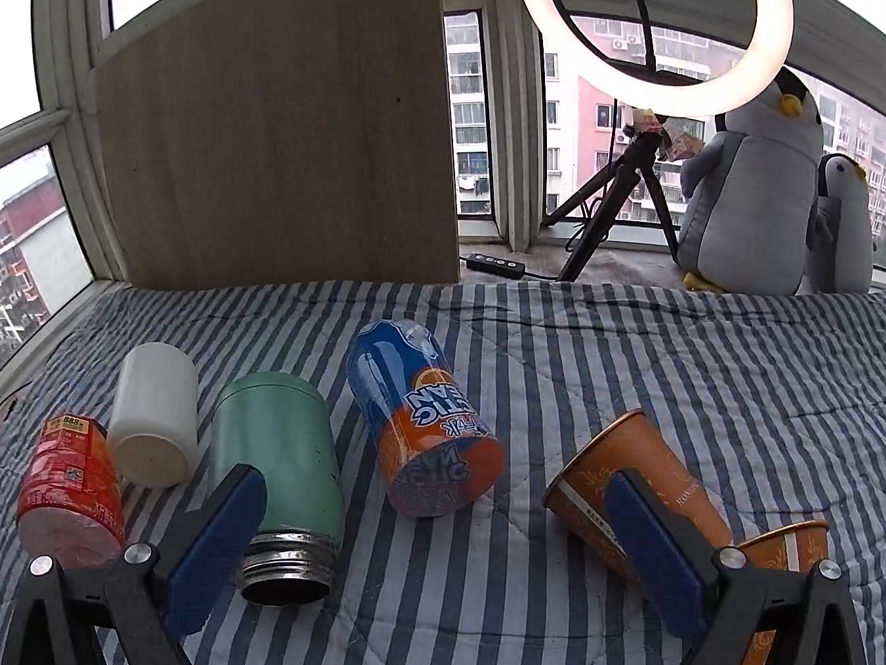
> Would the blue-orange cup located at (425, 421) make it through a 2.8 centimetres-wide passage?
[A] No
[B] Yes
A
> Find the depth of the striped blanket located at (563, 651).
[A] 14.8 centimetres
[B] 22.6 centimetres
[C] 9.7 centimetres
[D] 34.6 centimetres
A
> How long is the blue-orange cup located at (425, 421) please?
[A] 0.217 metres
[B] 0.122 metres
B
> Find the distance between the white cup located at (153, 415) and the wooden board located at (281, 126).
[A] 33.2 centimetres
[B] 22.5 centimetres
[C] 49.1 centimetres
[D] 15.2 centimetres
A
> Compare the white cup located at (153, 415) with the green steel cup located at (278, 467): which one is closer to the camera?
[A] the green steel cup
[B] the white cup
A
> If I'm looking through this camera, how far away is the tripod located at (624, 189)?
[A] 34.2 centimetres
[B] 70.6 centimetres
A
